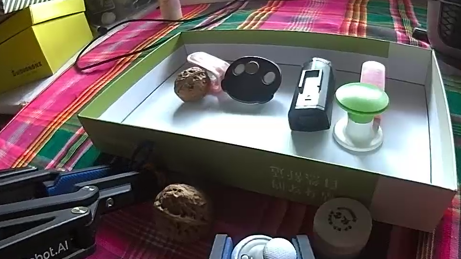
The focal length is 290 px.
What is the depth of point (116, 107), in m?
0.22
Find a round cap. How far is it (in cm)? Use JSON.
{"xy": [341, 227], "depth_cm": 12.4}
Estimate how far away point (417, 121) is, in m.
0.18
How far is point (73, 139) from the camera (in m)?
0.24
